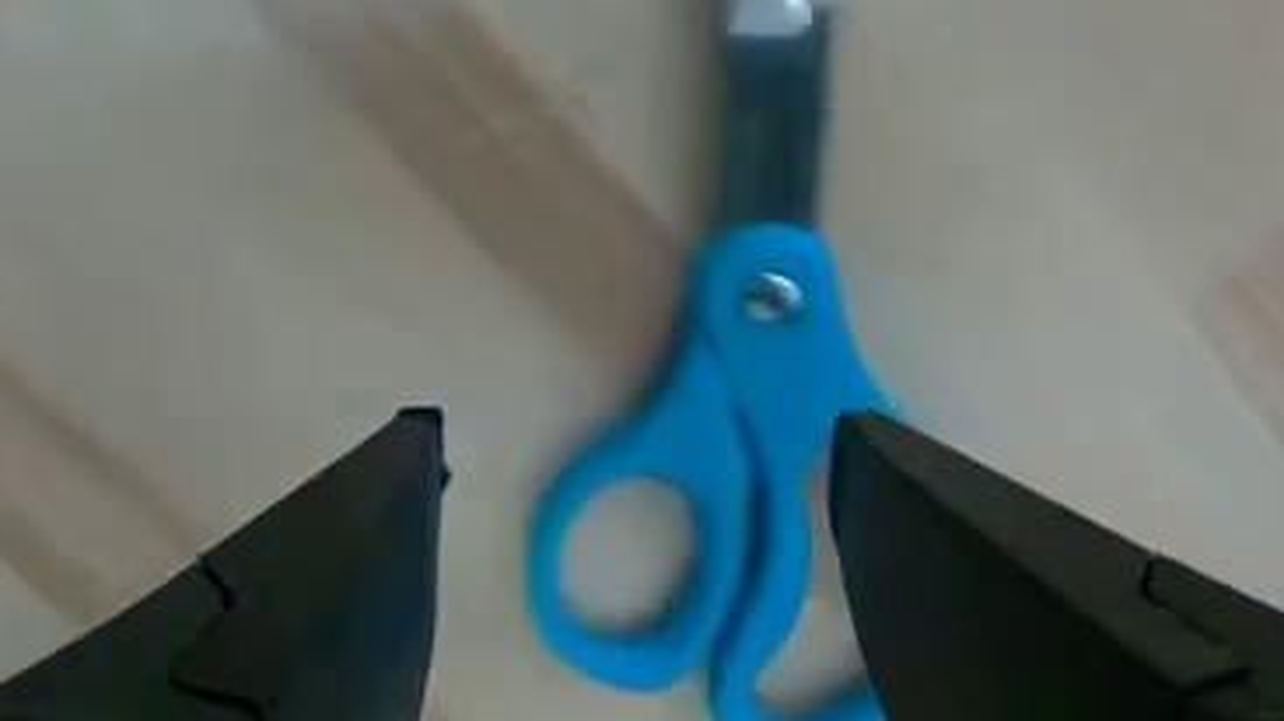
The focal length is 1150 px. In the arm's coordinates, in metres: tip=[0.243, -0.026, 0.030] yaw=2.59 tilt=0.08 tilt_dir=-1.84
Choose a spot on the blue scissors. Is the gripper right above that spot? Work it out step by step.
Blue scissors: at (732, 495)
Going straight down, the gripper lands at: (644, 344)
Gap right in the image ≈ 0.012 m
Gap up in the image ≈ -0.020 m
Image right, in the arm's axes = (cos(yaw), sin(yaw)) = (cos(2.59), sin(2.59)) = (-0.852, 0.524)
Image up, in the arm's axes = (-sin(yaw), cos(yaw)) = (-0.524, -0.852)
Move = gap right * image right + gap up * image up = 0.012 * (-0.852, 0.524) + (-0.020) * (-0.524, -0.852) = (0.000, 0.023) m
Target = tip + move = (0.243, -0.026) + (0.000, 0.023) = (0.243, -0.003) m
Length of the move = sqrt(0.000^2 + 0.023^2) = 0.023 m
Lined up (within 0.02 m)? 0.023 >= 0.02, so no
